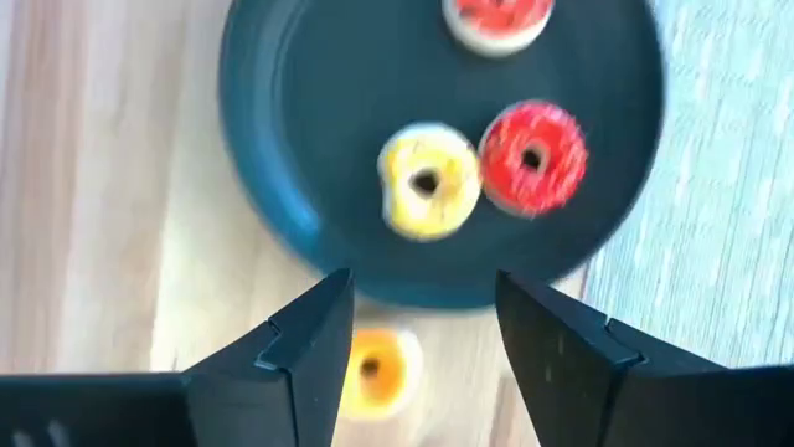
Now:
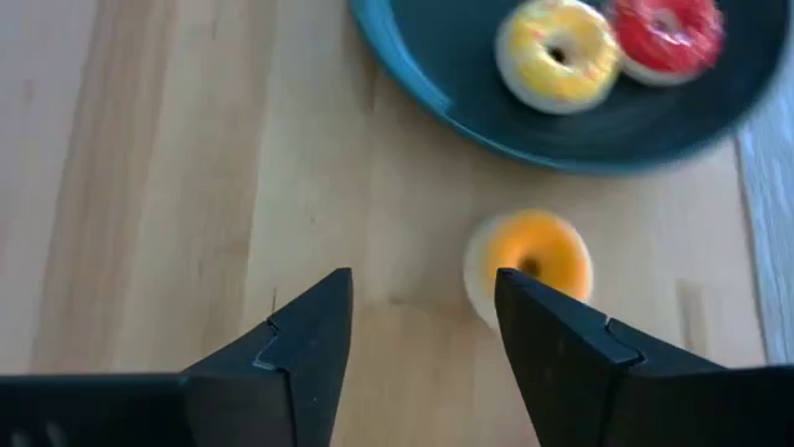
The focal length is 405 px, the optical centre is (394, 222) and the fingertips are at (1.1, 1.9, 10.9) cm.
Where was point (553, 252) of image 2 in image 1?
[387, 357]
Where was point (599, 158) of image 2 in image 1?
[443, 286]
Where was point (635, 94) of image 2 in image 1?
[492, 224]
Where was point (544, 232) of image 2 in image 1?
[382, 342]
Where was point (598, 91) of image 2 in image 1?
[454, 223]
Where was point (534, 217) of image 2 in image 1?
[377, 331]
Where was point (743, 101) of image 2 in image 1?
[594, 241]
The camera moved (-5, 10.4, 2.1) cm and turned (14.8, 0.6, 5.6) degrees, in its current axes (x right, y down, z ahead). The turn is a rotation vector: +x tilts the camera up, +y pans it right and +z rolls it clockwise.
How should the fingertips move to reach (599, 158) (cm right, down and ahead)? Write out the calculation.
Match in image 1: (443, 286)
Lens distortion: small
Corrected for the turn = (443, 286) rotated by (-14.8, -0.6, -5.6) degrees = (454, 395)
Parallax in y = 395 − 158 = 237 px
Pixels from centre = 395 − 222 = 173 px
Depth = (focal length × move down − pixels from centre × move ahead) / parallax = (405 × 10.4 − 173 × 2.1) / 237 = (4212 − 363.3) / 237 = 3848.7 / 237 = 16.2 cm
Right of the camera = (x − centre x) × depth / focal length = (599 − 394) × 16.2 / 405 = 8.2 cm
Down from the camera = (y − centre y) × depth / focal length = (158 − 222) × 16.2 / 405 = -2.6 cm
Offset = (right, down, depth) − fingertips = (8.2, -2.6, 16.2) − (1.1, 1.9, 10.9) = (7.1, -4.5, 5.3) cm
Between the fingers? no
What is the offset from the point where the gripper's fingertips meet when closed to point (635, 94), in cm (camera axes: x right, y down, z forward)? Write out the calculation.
Match in image 1: (492, 224)
Lens distortion: small
Corrected for the turn = (492, 224) rotated by (-14.8, -0.6, -5.6) degrees = (496, 321)
Parallax in y = 321 − 94 = 227 px
Pixels from centre = 321 − 222 = 99 px
Depth = (focal length × move down − pixels from centre × move ahead) / parallax = (405 × 10.4 − 99 × 2.1) / 227 = (4212 − 207.9) / 227 = 4004.1 / 227 = 17.6 cm
Right of the camera ≈ 10.7 cm
Down from the camera ≈ -5.6 cm
Offset = (right, down, depth) − fingertips = (10.7, -5.6, 17.6) − (1.1, 1.9, 10.9) = (9.6, -7.5, 6.7) cm
Between the fingers? no
